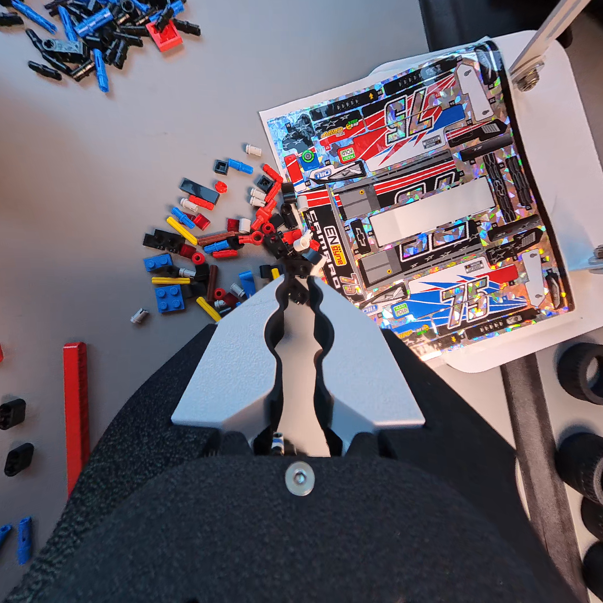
- the point at (329, 386) camera depth: 0.073 metres
- the sticker sheet at pixel (424, 208) z-depth: 0.175 metres
- 3D distance between the sticker sheet at pixel (424, 208) and the point at (87, 321): 0.234 metres
- camera range to the point at (61, 271): 0.159 metres
- distance the point at (479, 297) to the point at (83, 482): 0.213 metres
- the point at (177, 486) distance from viewpoint: 0.048 metres
- camera range to the point at (602, 526): 0.178 metres
- the point at (87, 321) camera range: 0.160 metres
